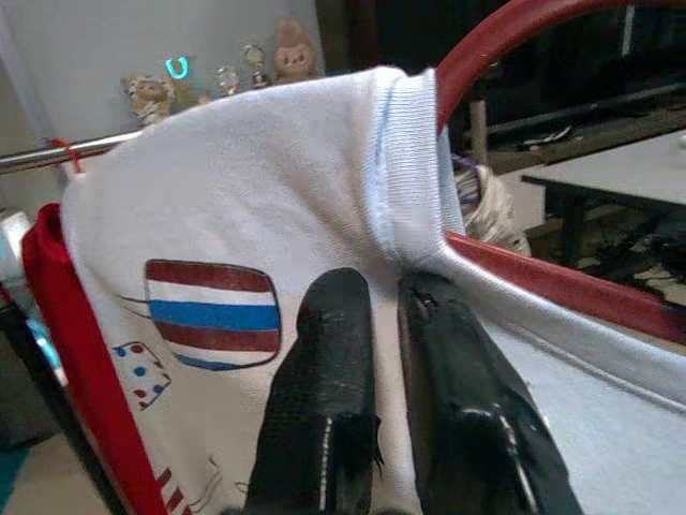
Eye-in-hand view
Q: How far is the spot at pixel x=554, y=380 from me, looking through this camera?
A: 8.9 cm
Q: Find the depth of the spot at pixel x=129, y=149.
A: 13.4 cm
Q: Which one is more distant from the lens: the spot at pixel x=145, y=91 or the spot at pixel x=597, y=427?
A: The spot at pixel x=145, y=91
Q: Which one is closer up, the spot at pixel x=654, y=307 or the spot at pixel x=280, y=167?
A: The spot at pixel x=654, y=307
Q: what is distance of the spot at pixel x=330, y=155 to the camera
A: 9.5 cm
